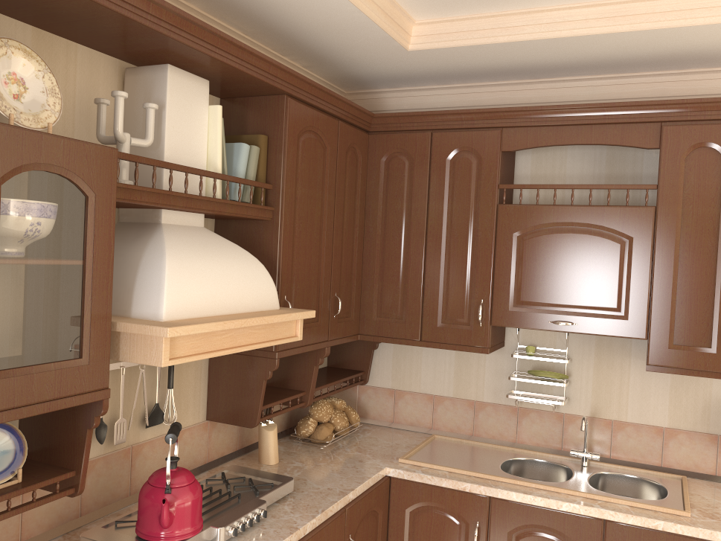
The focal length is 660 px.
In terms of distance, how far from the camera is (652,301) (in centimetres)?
251

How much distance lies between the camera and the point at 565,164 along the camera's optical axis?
2.93 metres

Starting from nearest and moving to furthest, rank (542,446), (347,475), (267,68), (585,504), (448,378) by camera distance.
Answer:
(267,68) → (585,504) → (347,475) → (542,446) → (448,378)

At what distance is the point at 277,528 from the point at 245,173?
1.16 m

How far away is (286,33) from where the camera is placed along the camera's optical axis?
98.3 inches

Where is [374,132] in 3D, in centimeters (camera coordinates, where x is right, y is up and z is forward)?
(6, 63, 300)

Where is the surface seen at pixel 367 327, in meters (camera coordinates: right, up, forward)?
(0.03, -0.26, 3.00)

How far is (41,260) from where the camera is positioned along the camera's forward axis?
146 centimetres

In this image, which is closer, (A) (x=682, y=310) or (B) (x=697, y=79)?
(A) (x=682, y=310)

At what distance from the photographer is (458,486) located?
2.52 m

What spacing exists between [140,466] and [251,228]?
902 mm

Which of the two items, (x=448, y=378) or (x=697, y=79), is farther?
(x=448, y=378)

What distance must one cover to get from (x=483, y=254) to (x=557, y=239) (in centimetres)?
31

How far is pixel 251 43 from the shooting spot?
2.59m

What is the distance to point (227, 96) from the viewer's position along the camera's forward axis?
2.44 meters

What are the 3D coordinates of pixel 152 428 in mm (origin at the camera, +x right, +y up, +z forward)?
(-708, -538, 2246)

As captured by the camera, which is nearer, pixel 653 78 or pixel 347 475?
pixel 347 475

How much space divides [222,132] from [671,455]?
87.1 inches

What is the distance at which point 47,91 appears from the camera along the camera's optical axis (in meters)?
1.57

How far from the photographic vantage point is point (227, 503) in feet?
6.75

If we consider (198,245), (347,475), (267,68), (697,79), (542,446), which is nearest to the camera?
(198,245)

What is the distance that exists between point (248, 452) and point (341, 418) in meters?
0.45

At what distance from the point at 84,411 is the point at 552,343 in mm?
2024
